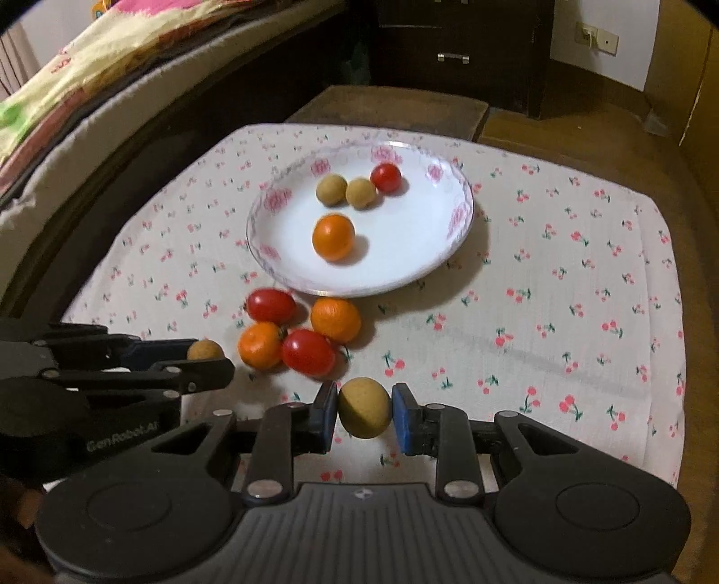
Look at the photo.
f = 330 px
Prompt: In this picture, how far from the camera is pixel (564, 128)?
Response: 0.771 meters.

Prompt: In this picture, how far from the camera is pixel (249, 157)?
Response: 0.384 meters.

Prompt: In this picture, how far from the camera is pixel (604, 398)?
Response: 0.177 meters.

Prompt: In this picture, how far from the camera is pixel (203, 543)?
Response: 0.039 meters.

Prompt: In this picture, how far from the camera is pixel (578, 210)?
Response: 0.260 meters.

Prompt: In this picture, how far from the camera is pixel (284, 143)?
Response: 0.390 meters.

